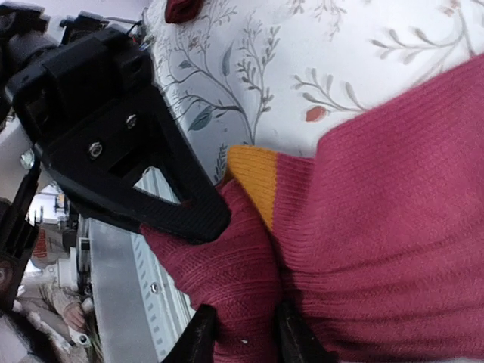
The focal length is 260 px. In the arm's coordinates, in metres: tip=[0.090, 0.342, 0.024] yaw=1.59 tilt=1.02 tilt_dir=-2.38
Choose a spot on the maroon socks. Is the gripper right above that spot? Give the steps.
Maroon socks: at (393, 227)
Going straight down, the gripper lands at: (246, 311)
Error right in the image ≈ 0.056 m
Error up in the image ≈ 0.029 m
Image right, in the arm's axes = (cos(yaw), sin(yaw)) = (cos(1.59), sin(1.59)) = (-0.019, 1.000)
Image up, in the arm's axes = (-sin(yaw), cos(yaw)) = (-1.000, -0.019)
Move = error right × image right + error up × image up = 0.056 × (-0.019, 1.000) + 0.029 × (-1.000, -0.019) = (-0.030, 0.055) m
Goal = tip + move = (0.090, 0.342) + (-0.030, 0.055) = (0.060, 0.397) m
Distance to move = √((-0.030)² + 0.055²) = 0.063 m
Lined up (within 0.02 m)? 0.063 ≥ 0.02, so no
